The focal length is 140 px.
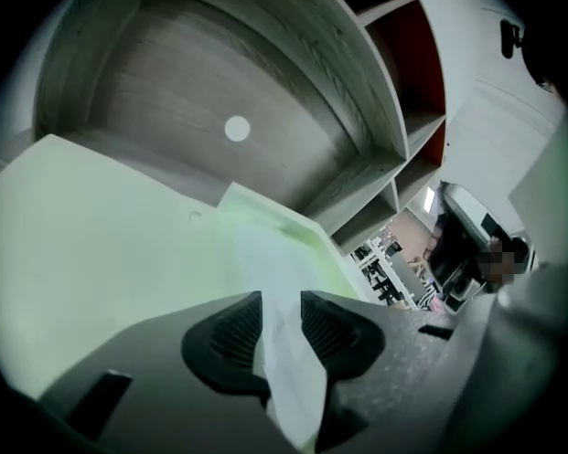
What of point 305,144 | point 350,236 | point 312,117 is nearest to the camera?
point 312,117

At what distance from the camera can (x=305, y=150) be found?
31.1 centimetres

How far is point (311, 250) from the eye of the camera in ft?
0.970

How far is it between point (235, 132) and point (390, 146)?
1.212ft

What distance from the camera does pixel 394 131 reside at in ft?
0.690

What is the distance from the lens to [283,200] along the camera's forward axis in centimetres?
40.8

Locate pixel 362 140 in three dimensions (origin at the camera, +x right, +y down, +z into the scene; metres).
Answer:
(0.218, -0.240, 0.316)

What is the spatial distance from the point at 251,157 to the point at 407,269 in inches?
104.44

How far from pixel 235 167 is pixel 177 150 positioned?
0.418 feet

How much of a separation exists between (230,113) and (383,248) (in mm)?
3082

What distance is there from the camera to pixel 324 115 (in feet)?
0.836

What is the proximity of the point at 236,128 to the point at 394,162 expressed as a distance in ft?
1.246

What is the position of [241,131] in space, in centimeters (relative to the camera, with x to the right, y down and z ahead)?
(-8.5, -19.2, 23.5)

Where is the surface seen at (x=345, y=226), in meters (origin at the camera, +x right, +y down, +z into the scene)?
(0.280, -0.004, 0.601)

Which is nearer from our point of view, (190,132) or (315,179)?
(190,132)

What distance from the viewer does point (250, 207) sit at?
0.225 metres

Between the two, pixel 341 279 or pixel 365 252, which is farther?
pixel 365 252

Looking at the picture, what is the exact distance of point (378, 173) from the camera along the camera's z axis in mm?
307

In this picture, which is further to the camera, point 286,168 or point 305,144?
point 286,168

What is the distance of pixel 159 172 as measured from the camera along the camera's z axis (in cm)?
17.8

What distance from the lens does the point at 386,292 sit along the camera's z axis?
8.403 feet

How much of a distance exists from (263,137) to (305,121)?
98 millimetres

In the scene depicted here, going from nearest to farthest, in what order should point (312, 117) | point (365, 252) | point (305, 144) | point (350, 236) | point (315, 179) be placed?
point (312, 117), point (305, 144), point (315, 179), point (350, 236), point (365, 252)
